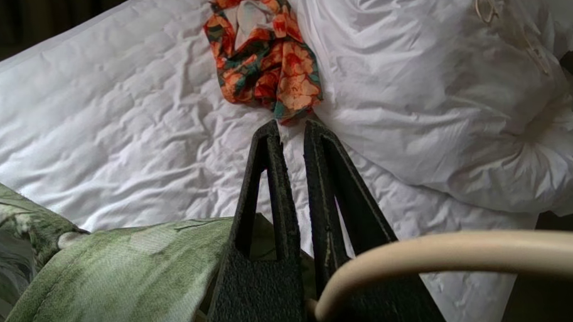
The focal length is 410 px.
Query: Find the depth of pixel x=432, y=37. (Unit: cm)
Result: 84.7 centimeters.
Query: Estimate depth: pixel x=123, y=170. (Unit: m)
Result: Around 0.788 meters.
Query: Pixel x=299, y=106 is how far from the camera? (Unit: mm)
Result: 914 millimeters from the camera.
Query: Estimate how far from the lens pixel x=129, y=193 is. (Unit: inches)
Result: That's 30.2 inches.
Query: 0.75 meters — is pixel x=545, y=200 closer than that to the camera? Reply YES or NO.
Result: NO
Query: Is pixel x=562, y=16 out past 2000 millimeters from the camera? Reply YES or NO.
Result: NO
